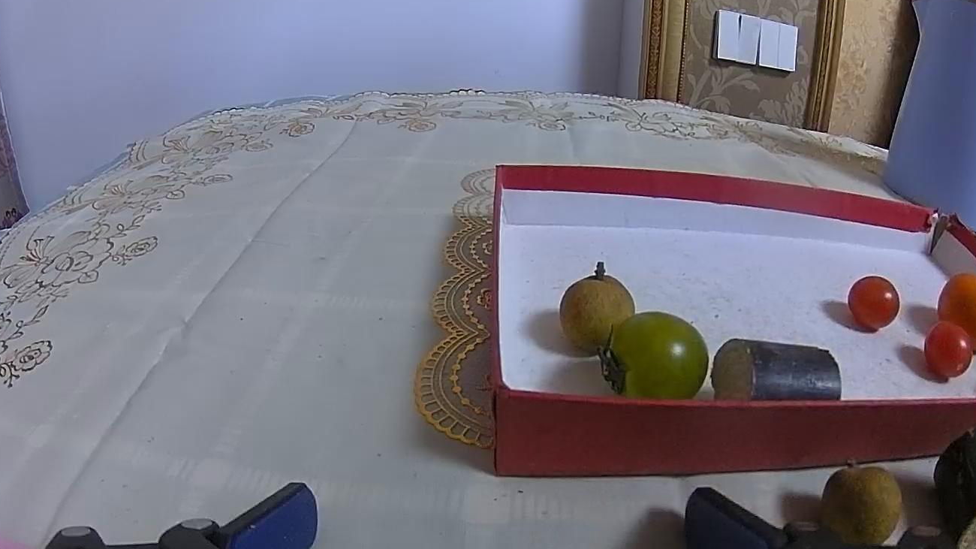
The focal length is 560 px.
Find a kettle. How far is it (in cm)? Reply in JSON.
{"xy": [961, 134], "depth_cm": 35.9}
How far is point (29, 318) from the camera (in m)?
0.237
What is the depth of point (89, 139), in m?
0.792
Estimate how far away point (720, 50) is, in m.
0.804
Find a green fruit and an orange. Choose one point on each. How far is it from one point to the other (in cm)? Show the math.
Green fruit: at (657, 358), depth ~ 17.0 cm
Orange: at (974, 303), depth ~ 21.3 cm
Offset in the image plane ~ 19.8 cm
Depth offset = 21.3 - 17.0 = 4.3 cm
Total distance = sqrt(offset in the image plane**2 + depth offset**2) = sqrt(19.8**2 + 4.3**2) = 20.3 cm
